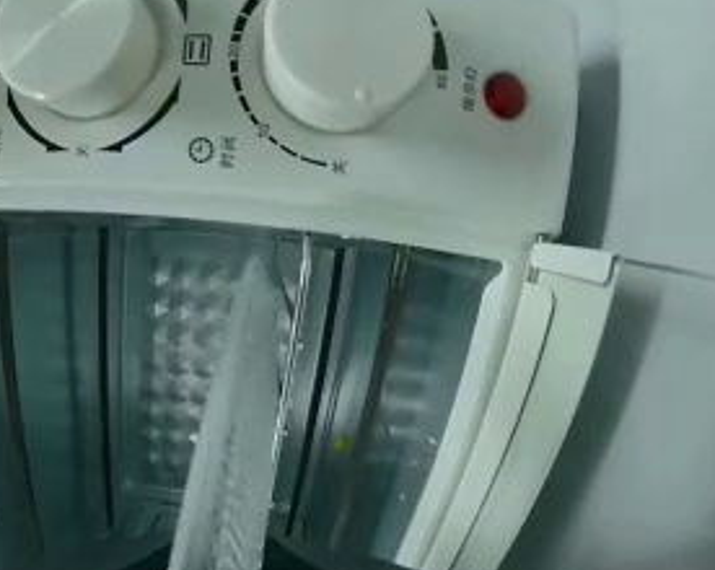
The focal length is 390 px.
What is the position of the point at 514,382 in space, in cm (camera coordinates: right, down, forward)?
(4.5, 2.6, 11.1)

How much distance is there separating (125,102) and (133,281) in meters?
0.276

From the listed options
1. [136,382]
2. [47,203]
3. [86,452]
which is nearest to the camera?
[47,203]

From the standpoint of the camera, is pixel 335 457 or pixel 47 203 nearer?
pixel 47 203

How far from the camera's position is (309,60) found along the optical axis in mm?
78

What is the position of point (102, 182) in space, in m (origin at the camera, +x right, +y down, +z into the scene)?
(-0.062, -0.028, 0.083)

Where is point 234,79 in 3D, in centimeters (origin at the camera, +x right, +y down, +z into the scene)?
(-2.6, -5.0, 8.6)

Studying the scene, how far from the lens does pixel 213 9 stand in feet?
0.268

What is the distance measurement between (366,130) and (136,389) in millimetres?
344

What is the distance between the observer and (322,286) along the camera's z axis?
1.044 ft

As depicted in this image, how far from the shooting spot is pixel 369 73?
0.082 metres

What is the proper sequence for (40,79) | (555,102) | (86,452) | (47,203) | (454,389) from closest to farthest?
(40,79), (47,203), (555,102), (454,389), (86,452)

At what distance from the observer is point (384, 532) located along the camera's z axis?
188 mm

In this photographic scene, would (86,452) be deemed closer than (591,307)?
No

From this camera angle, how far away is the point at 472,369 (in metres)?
0.128

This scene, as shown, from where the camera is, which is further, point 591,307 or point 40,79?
point 591,307

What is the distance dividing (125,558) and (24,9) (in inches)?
5.08

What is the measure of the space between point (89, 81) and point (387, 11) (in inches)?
2.61

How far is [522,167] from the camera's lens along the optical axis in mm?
107

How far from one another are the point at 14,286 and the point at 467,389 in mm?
214

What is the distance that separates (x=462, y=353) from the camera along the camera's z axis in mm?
145

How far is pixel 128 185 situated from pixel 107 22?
0.127 feet

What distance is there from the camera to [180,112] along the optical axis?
8.4cm
